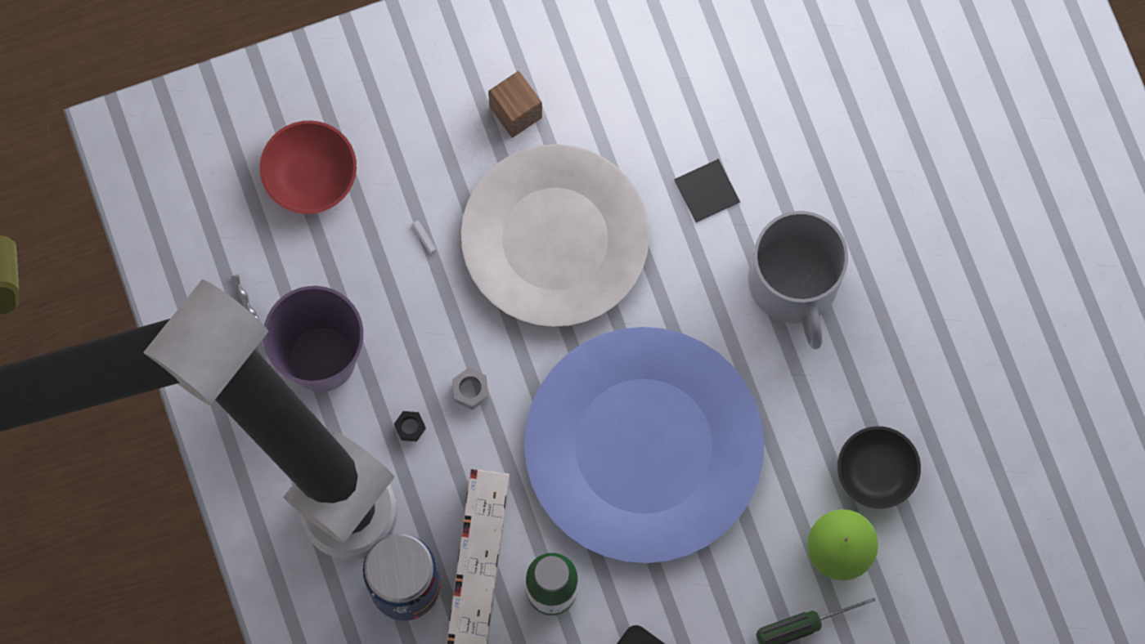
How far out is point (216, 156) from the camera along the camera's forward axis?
285.0cm

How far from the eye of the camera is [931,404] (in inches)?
110.32

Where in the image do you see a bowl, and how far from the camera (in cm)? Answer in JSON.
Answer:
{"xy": [878, 467], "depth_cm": 278.5}

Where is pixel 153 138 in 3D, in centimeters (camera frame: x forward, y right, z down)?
(285.4, -39.9, -17.5)

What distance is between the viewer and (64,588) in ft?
11.53

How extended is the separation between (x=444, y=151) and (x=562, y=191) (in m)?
0.12

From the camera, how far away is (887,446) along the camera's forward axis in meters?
2.79

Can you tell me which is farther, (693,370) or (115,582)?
(115,582)

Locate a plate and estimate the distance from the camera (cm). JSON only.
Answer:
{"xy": [554, 234], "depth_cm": 283.2}

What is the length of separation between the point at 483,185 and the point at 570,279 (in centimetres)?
12.1

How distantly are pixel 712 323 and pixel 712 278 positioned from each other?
44 mm

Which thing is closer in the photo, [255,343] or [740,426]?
[255,343]

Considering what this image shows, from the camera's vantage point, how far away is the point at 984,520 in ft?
9.12

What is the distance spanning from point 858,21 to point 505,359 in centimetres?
47.5

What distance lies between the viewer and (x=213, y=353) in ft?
7.60

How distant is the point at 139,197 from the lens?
2841 mm

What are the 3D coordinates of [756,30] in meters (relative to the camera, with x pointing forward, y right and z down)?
(2.882, 0.177, -0.280)

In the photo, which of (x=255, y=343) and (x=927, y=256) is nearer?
(x=255, y=343)

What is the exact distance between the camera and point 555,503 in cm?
276.6
